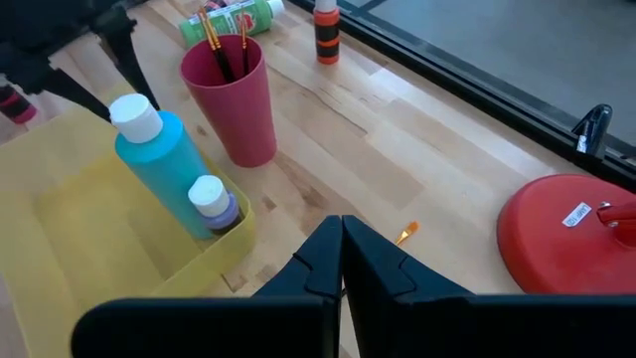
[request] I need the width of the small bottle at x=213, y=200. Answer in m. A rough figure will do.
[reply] My estimate is 0.03 meters.
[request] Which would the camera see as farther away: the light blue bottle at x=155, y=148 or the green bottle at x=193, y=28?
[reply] Looks like the green bottle.
